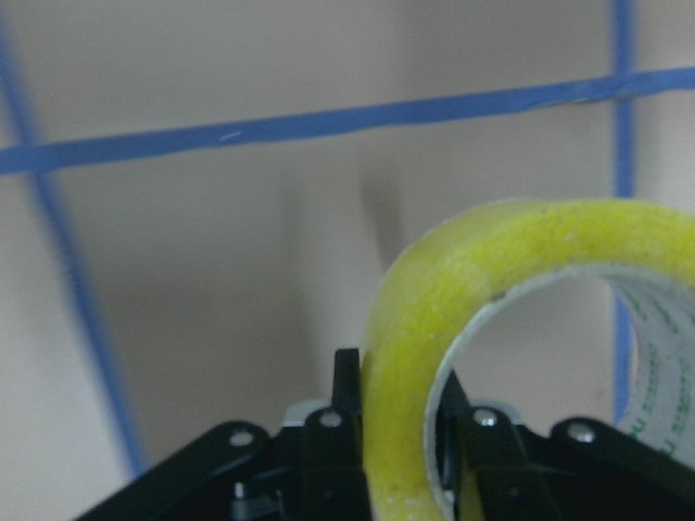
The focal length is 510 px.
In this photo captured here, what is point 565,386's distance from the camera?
0.24 m

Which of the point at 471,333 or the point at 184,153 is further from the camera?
the point at 184,153

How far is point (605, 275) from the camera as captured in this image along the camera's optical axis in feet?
0.40

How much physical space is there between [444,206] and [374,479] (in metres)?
0.13

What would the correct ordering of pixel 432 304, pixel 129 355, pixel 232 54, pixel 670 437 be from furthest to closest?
pixel 129 355 → pixel 232 54 → pixel 670 437 → pixel 432 304

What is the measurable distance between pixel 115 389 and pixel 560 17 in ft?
0.79

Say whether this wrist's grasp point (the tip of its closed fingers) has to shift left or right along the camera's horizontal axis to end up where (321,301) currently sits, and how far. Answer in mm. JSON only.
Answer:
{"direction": "left", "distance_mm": 26}

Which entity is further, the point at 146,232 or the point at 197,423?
the point at 197,423

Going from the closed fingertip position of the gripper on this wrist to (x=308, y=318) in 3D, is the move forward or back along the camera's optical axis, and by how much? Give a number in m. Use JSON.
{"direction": "forward", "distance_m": 0.060}

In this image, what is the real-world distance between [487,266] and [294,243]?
11.0cm

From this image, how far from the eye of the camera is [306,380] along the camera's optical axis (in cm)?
22.5

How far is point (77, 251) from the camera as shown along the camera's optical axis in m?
0.20

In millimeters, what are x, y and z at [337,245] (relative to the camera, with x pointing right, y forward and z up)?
(-8, 213, 5)

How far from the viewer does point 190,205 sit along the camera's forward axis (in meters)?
0.20

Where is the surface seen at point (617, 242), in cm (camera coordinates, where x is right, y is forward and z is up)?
(6.1, 11.9, 0.4)

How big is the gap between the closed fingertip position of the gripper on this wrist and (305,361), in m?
0.07

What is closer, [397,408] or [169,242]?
[397,408]

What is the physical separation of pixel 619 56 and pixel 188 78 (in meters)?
0.18

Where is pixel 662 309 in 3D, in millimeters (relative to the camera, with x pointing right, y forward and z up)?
(89, 148, -15)

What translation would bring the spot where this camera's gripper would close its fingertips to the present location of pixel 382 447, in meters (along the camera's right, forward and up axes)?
(-0.005, -0.042, -0.005)

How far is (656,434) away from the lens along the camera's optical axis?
0.16 metres

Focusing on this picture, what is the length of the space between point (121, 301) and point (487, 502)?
17.5cm

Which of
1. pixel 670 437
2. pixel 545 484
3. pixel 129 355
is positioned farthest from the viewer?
pixel 129 355

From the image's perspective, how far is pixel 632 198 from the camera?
22.9 cm

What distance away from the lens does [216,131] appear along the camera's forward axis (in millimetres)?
197

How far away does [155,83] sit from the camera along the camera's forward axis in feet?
0.62

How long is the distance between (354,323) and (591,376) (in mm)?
120
